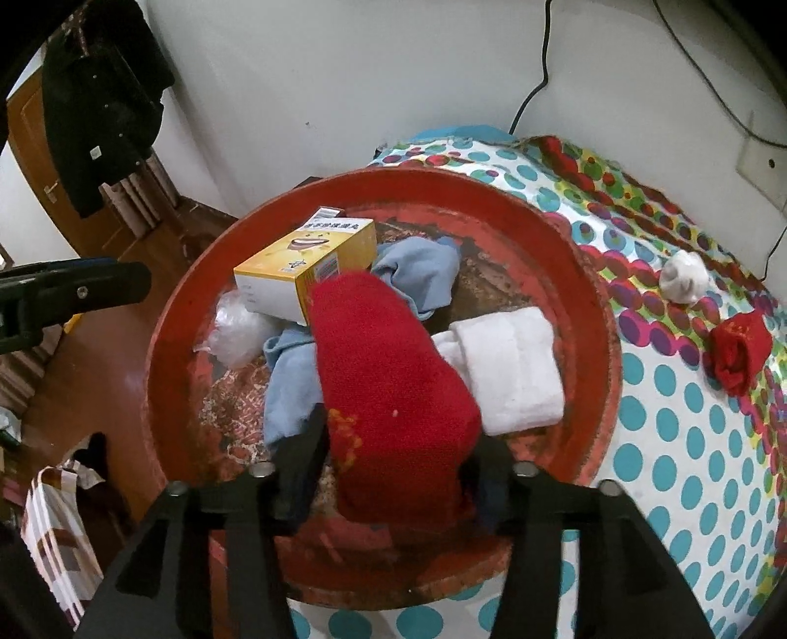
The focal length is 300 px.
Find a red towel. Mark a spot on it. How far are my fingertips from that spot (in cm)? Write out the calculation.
Where the fingertips would meet: pixel (395, 417), depth: about 12.9 cm
Red towel: pixel (403, 416), depth: about 8.8 cm
Ahead = object depth - fingertip depth = 8.8 - 12.9 = -4.1 cm
Right of the fingertips: about 0.2 cm
Down from the fingertips: about -1.2 cm
Distance = sqrt(ahead^2 + right^2 + down^2) = sqrt((-4.1)^2 + 0.2^2 + (-1.2)^2) = 4.3 cm
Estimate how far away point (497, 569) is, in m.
0.09
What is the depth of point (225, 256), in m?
0.25
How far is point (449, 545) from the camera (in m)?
0.12
